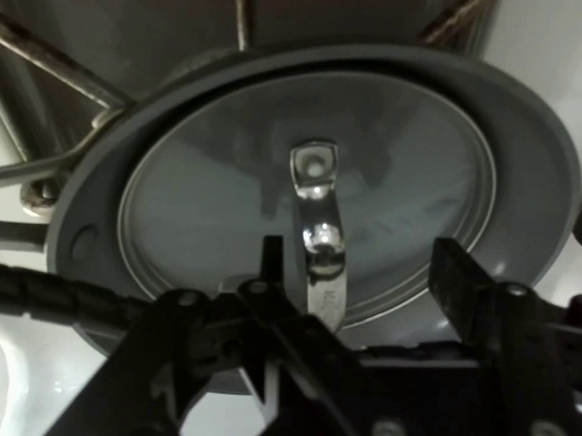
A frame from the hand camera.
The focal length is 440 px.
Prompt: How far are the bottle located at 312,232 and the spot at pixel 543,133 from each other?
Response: bottle not visible

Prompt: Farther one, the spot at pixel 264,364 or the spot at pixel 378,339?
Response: the spot at pixel 378,339

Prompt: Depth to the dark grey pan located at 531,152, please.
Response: 15.6 centimetres

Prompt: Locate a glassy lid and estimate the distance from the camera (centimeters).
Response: 249,176, 16.0 centimetres

